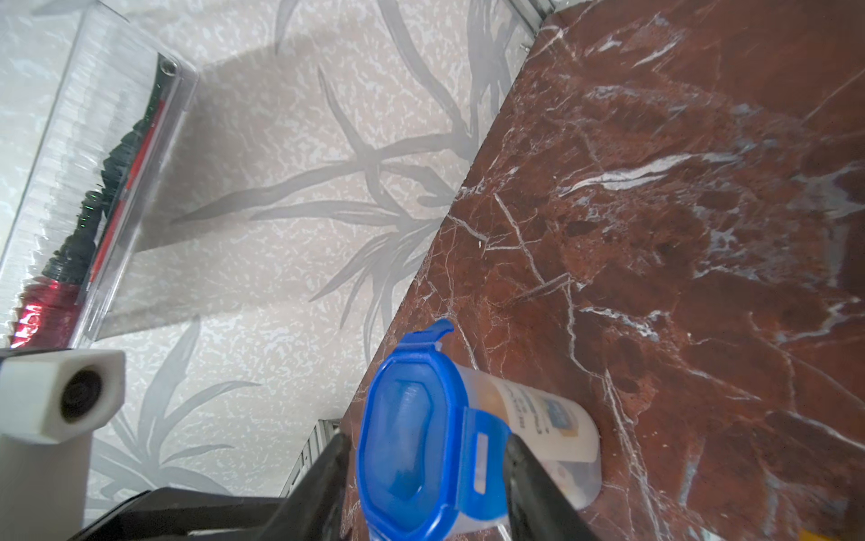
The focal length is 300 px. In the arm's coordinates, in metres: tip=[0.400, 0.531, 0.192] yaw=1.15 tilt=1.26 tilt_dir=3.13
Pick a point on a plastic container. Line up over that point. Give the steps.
Plastic container: pixel (443, 414)
Spot straight below the gripper: (649, 471)
Gap right in the picture ≈ -0.026 m
Gap up in the picture ≈ 0.016 m
Picture right, in the arm's axes = (cos(yaw), sin(yaw)) = (cos(1.15), sin(1.15)) = (0.408, 0.913)
Picture up, in the arm's axes = (-sin(yaw), cos(yaw)) = (-0.913, 0.408)
Move = gap right · picture right + gap up · picture up = -0.026 · (0.408, 0.913) + 0.016 · (-0.913, 0.408) = (-0.025, -0.017) m
Goal = tip + move = (0.400, 0.531) + (-0.025, -0.017) = (0.375, 0.514) m
Length of the move = √((-0.025)² + (-0.017)²) = 0.030 m
Already lined up (within 0.02 m)? 0.030 ≥ 0.02, so no
